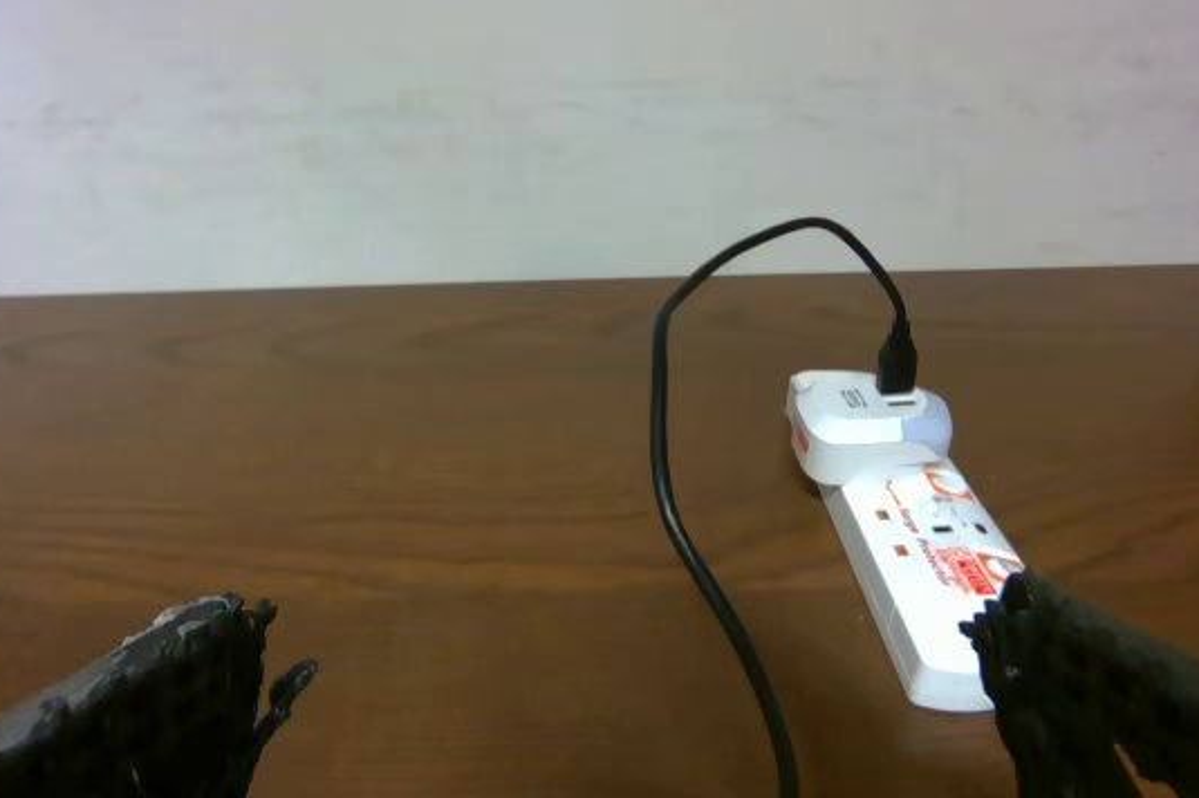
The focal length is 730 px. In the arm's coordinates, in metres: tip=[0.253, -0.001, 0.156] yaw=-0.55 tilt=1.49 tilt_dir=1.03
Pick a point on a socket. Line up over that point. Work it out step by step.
Socket: pixel (915, 559)
Spot straight below the gripper: below the image
Gap right in the image ≈ 0.126 m
Gap up in the image ≈ 0.170 m
Image right, in the arm's axes = (cos(yaw), sin(yaw)) = (cos(-0.55), sin(-0.55)) = (0.853, -0.523)
Image up, in the arm's axes = (-sin(yaw), cos(yaw)) = (0.523, 0.853)
Move = gap right × image right + gap up × image up = 0.126 × (0.853, -0.523) + 0.170 × (0.523, 0.853) = (0.196, 0.079) m
Goal = tip + move = (0.253, -0.001) + (0.196, 0.079) = (0.449, 0.078) m
Length of the move = √(0.196² + 0.079²) = 0.211 m
Already lined up (within 0.02 m)? 0.211 ≥ 0.02, so no
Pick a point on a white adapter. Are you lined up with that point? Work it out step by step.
White adapter: pixel (868, 422)
Spot straight below the gripper: below the image
Gap right in the image ≈ 0.116 m
Gap up in the image ≈ 0.224 m
Image right, in the arm's axes = (cos(yaw), sin(yaw)) = (cos(-0.55), sin(-0.55)) = (0.853, -0.523)
Image up, in the arm's axes = (-sin(yaw), cos(yaw)) = (0.523, 0.853)
Move = gap right × image right + gap up × image up = 0.116 × (0.853, -0.523) + 0.224 × (0.523, 0.853) = (0.216, 0.130) m
Goal = tip + move = (0.253, -0.001) + (0.216, 0.130) = (0.469, 0.129) m
Length of the move = √(0.216² + 0.130²) = 0.252 m
Lined up (within 0.02 m)? 0.252 ≥ 0.02, so no
